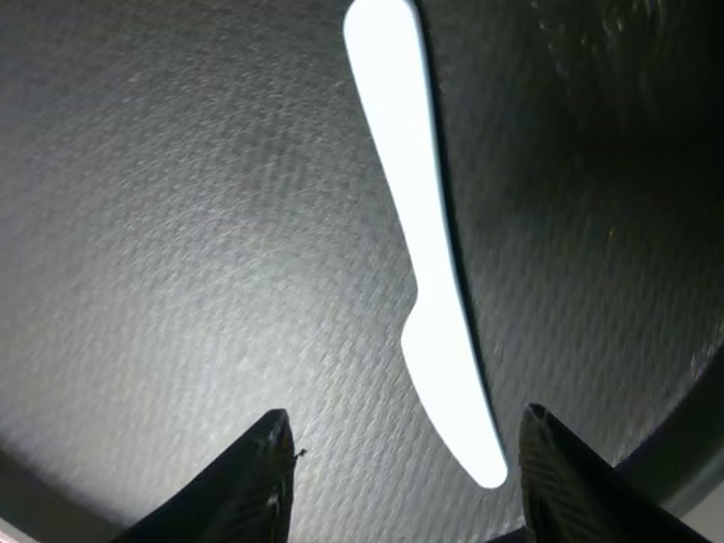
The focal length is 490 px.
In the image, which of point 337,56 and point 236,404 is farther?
point 236,404

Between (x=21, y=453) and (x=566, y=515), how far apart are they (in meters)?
0.229

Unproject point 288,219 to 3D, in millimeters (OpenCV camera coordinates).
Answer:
(-25, -18, 173)

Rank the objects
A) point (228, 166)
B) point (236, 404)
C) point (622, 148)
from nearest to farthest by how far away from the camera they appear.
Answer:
point (622, 148)
point (228, 166)
point (236, 404)

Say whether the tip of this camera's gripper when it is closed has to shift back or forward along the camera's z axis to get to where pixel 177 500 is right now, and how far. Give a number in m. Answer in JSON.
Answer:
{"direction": "back", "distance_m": 0.031}

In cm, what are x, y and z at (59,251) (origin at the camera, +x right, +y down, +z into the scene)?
(-11.1, -0.8, 19.0)

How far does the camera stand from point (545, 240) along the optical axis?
0.160 m

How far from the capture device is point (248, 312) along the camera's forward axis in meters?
0.184

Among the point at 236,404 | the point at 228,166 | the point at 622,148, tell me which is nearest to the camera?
the point at 622,148

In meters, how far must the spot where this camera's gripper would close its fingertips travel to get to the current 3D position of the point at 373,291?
0.084

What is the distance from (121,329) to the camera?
7.65 inches

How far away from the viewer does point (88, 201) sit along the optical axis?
184mm

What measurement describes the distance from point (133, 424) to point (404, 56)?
174mm

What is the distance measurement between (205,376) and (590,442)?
0.146m

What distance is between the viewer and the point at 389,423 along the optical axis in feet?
0.608

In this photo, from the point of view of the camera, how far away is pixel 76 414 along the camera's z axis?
0.207 meters

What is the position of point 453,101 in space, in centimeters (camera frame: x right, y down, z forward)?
(2.9, -5.4, 15.4)

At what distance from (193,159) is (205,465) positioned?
0.121 metres

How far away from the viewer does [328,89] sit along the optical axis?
16.0 cm

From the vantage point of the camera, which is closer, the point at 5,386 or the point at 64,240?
the point at 64,240

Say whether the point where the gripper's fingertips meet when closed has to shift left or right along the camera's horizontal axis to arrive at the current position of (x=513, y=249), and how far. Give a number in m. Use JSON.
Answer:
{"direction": "right", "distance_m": 0.043}

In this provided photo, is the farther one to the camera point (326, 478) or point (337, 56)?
point (326, 478)

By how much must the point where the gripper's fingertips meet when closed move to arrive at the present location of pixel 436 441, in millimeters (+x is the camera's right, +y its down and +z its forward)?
(20, 30, 89)

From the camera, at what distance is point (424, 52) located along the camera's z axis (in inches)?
5.99

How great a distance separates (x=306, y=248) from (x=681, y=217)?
0.126m

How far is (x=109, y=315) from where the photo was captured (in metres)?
0.194

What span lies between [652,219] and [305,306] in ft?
0.401
